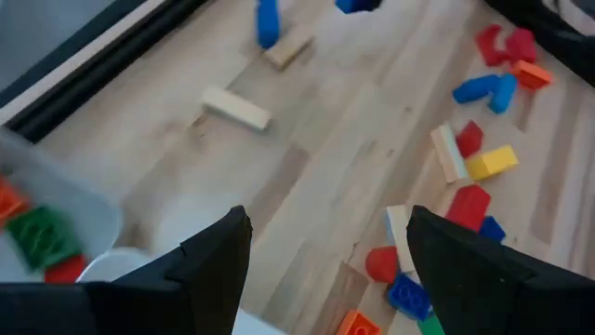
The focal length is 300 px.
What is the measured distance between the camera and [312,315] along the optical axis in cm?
30.8

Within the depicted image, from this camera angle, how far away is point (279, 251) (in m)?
0.317

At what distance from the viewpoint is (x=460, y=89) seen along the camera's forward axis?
449mm

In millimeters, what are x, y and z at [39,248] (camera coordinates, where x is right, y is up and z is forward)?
(-212, -64, 242)

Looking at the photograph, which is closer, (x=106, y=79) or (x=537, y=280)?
(x=537, y=280)

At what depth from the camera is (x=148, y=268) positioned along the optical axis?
0.064 metres

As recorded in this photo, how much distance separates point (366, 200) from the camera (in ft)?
1.195

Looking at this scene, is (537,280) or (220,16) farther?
(220,16)

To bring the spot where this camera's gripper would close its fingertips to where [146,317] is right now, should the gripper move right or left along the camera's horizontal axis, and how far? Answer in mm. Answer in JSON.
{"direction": "left", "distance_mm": 34}

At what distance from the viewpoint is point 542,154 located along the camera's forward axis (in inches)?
18.75

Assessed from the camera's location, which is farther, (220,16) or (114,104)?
(220,16)

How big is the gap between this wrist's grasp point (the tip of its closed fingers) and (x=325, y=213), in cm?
23.8

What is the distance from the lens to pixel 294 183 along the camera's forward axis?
0.344m

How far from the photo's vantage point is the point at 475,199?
0.374 meters

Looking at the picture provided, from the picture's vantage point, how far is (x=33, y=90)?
28.5cm

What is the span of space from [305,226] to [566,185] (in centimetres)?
44.0

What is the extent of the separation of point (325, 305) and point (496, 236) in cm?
23.6

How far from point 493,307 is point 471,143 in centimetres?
40.8

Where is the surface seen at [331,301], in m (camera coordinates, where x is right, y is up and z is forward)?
(0.033, -0.138, 0.317)

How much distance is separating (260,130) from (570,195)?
0.491m

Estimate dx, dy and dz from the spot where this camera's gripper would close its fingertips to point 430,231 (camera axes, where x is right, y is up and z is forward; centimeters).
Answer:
(2.8, 0.1, -2.2)

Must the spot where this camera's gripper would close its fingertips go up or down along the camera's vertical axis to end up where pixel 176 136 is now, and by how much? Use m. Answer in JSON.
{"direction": "up", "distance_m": 0.055}

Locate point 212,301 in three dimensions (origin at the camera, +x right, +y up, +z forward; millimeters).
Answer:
(-21, -31, 71)

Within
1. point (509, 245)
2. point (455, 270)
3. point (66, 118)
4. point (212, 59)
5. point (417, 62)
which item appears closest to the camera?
point (455, 270)

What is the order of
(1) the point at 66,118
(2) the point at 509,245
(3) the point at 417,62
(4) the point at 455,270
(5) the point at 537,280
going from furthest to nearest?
(3) the point at 417,62, (2) the point at 509,245, (1) the point at 66,118, (4) the point at 455,270, (5) the point at 537,280

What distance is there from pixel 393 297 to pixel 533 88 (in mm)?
457

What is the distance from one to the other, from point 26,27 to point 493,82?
23.25 inches
